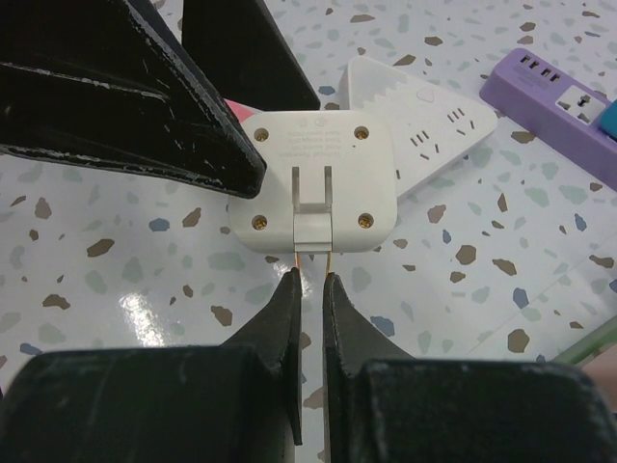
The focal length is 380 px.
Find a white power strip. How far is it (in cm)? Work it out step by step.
Pixel: (326, 198)
Opposite edges: (312, 111), (312, 253)
Size in the image = 253 - 111 = 142 px
Real size ≈ 5.7 cm
Depth = focal length × real size / size in the image = 380 × 5.7 / 142 = 15.3 cm
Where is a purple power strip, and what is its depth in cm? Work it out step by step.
Pixel: (560, 110)
Opposite edges: (546, 142), (585, 85)
Size in the image = √((585 - 546)² + (142 - 85)²) = 69 px
Real size ≈ 5.7 cm
Depth = focal length × real size / size in the image = 380 × 5.7 / 69 = 31.4 cm
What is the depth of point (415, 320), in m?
0.271
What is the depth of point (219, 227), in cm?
29.5
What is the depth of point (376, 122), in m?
0.150
